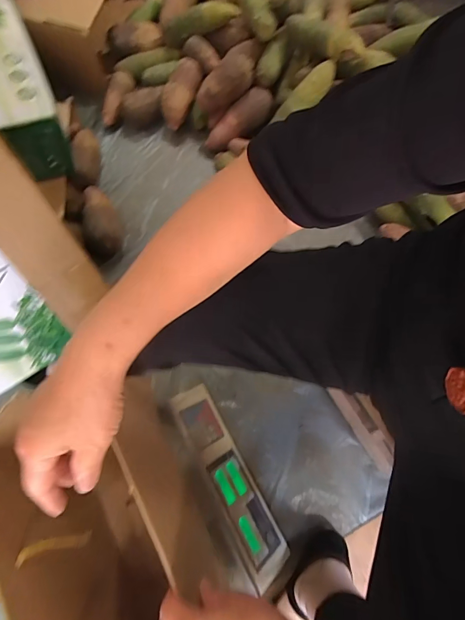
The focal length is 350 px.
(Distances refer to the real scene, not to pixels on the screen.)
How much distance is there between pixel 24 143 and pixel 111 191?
29.1 cm

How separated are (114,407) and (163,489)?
0.16m

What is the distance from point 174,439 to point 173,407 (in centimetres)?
5.6

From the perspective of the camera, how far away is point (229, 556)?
0.55 metres

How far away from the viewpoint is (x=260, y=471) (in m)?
0.66

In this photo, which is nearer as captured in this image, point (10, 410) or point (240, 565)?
point (10, 410)

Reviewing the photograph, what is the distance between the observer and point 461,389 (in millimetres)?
266

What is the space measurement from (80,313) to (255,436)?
0.40 metres

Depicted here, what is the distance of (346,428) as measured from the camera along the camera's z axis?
0.68 meters

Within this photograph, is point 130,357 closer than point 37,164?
Yes

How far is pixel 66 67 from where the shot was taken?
80.8 centimetres

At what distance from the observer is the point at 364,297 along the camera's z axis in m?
0.37

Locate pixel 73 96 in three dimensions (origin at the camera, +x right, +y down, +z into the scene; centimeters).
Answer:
(-38.3, -51.4, 84.4)

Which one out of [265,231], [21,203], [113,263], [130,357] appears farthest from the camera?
[113,263]

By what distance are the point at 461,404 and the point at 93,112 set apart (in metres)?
1.02

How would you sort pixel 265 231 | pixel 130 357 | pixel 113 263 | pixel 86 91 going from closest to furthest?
pixel 130 357 < pixel 265 231 < pixel 113 263 < pixel 86 91

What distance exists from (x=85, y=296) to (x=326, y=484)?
1.845 feet

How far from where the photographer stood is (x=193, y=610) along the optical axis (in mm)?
275

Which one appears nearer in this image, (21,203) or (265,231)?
(265,231)

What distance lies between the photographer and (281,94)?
0.82 m

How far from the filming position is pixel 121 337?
0.765 feet

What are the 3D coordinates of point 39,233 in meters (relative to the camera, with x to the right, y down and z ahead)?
(-0.292, -0.116, 0.528)

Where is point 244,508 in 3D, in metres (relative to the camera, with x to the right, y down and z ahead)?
(0.021, 0.346, 0.609)
